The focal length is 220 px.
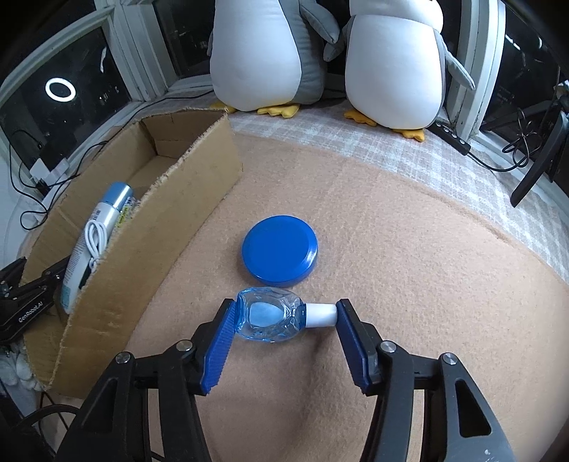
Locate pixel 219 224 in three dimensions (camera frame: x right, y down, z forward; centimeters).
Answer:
(-5.3, -1.8, 17.1)

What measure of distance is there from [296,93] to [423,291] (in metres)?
0.259

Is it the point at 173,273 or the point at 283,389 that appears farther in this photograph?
the point at 173,273

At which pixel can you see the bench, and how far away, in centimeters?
(409, 231), 14.9 centimeters

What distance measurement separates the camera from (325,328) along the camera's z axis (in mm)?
124

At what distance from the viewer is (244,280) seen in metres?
0.145

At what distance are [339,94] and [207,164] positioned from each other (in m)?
0.262

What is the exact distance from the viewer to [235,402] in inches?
4.18

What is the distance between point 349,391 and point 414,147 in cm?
24.7

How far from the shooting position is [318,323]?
0.359ft

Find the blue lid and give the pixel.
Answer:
(280, 255)

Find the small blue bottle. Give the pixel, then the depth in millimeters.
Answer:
(270, 315), 110 millimeters

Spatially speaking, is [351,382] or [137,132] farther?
[137,132]

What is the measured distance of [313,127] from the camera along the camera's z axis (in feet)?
0.764

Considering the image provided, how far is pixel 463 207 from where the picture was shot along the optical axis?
15.4 cm

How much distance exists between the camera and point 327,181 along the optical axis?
0.182 metres

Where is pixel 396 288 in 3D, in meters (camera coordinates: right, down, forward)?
(0.073, 0.027, 0.130)

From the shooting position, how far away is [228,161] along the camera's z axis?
163mm

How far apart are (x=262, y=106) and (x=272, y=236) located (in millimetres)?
214

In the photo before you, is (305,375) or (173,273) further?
(173,273)
